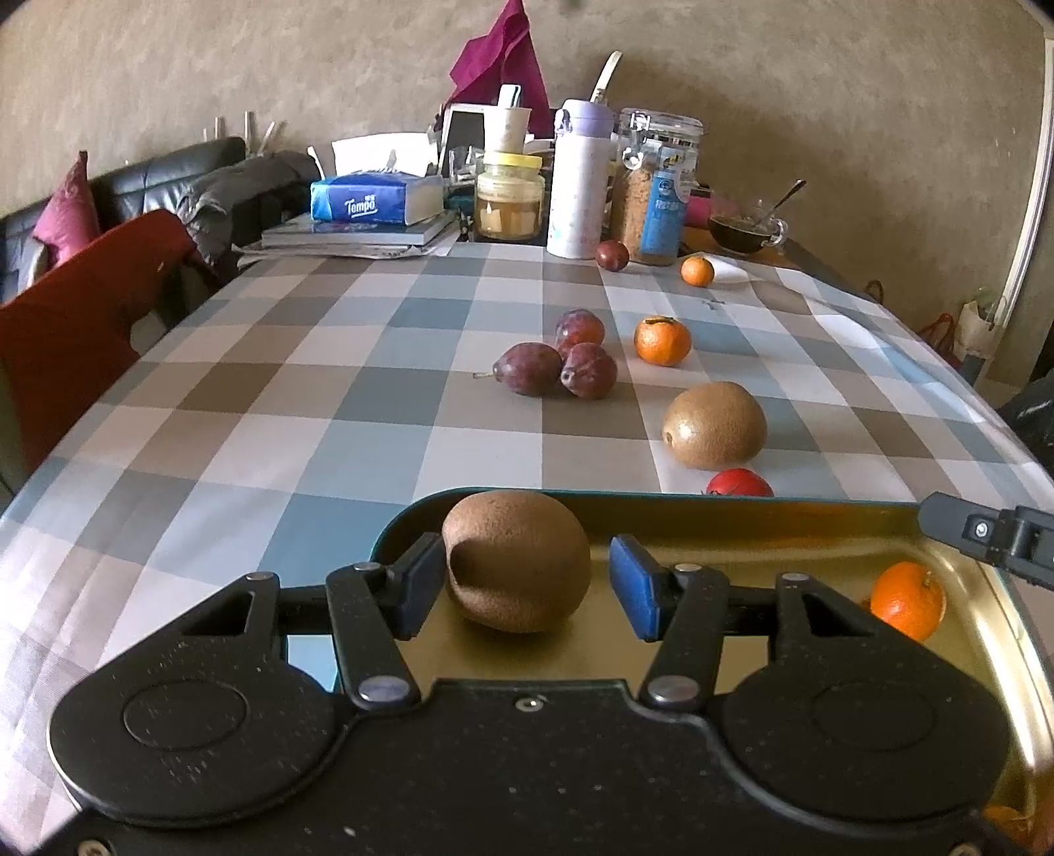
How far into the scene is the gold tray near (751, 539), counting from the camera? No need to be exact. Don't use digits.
two hundred thirteen millimetres

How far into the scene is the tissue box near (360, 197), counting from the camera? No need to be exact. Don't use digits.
five hundred sixty-four millimetres

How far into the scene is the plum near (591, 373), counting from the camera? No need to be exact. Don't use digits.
two hundred ninety-eight millimetres

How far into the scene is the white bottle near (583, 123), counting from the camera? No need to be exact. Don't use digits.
four hundred sixty-six millimetres

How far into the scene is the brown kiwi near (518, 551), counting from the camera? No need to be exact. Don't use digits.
one hundred sixty-four millimetres

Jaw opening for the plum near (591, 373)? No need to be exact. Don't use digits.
thirty-five millimetres

